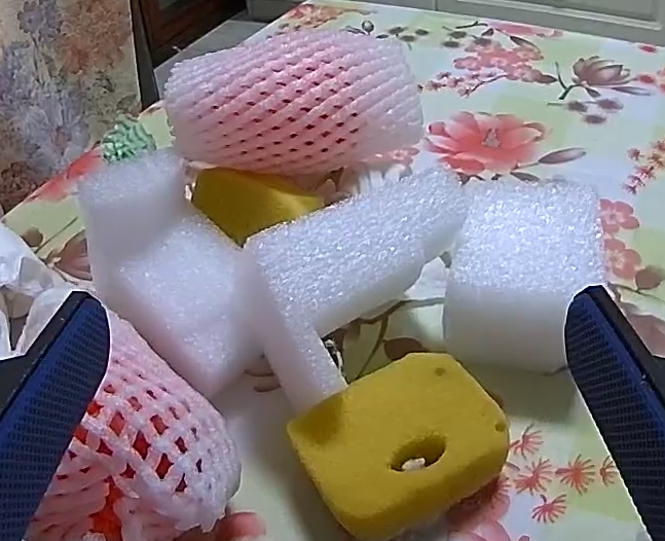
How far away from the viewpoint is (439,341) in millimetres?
276

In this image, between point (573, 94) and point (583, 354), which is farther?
point (573, 94)

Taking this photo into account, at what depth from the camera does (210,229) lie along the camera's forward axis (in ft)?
0.911

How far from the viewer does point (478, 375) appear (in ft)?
0.855

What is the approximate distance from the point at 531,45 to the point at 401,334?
316 mm

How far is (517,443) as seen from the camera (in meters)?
0.235

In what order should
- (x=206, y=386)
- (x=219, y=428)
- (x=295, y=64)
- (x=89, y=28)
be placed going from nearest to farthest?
(x=219, y=428), (x=206, y=386), (x=295, y=64), (x=89, y=28)

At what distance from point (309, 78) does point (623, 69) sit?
0.968ft

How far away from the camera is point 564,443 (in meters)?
0.231

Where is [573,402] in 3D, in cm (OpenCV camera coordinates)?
(9.7, 5.7, 24.4)

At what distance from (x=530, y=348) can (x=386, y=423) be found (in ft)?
0.218

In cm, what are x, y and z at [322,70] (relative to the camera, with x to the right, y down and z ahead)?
(-0.5, -9.0, 27.5)

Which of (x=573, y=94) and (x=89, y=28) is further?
(x=89, y=28)

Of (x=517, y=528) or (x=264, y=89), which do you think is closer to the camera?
(x=517, y=528)

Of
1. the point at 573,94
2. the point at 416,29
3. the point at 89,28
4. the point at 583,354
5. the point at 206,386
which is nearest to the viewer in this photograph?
the point at 583,354

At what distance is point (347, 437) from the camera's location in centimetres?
21.3

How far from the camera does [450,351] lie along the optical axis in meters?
0.257

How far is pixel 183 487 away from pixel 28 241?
242 millimetres

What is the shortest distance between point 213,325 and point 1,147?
450 mm

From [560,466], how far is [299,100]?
18.7 cm

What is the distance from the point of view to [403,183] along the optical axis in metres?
0.241

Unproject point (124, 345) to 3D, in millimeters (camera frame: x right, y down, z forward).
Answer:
(-69, 27, 205)

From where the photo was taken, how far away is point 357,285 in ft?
0.724
